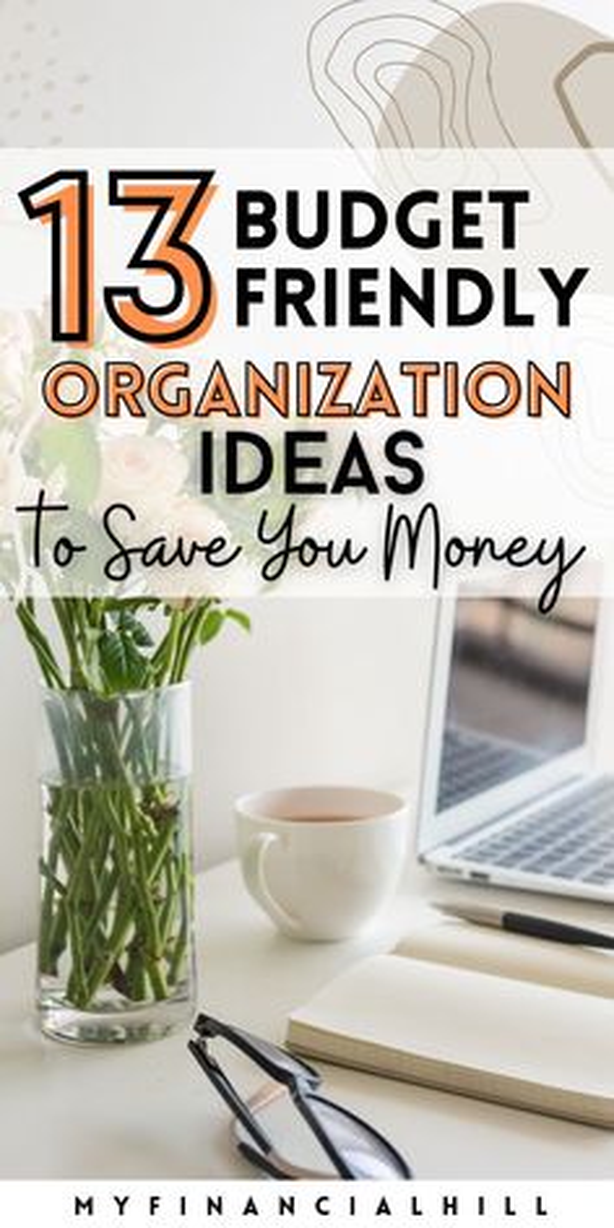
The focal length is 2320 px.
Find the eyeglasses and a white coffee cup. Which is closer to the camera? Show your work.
Eyeglasses: pixel (305, 1107), depth ≈ 111.0 cm
White coffee cup: pixel (321, 857), depth ≈ 138.4 cm
Comparison: 111.0 < 138.4
Answer: eyeglasses
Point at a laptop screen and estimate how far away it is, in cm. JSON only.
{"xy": [513, 690], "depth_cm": 173.3}
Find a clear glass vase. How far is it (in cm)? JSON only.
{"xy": [115, 867], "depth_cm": 124.4}
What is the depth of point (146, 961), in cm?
125.1
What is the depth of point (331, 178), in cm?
169.7
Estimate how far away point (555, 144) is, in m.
1.85
